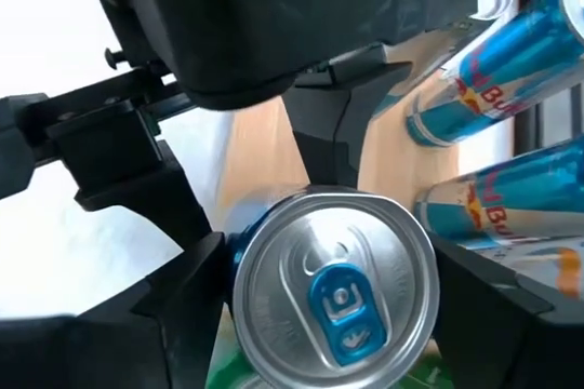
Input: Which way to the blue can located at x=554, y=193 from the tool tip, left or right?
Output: With the gripper as reference, the blue can located at x=554, y=193 sits to the right.
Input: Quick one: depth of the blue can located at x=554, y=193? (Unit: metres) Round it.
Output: The image puts the blue can located at x=554, y=193 at a depth of 0.17 m.
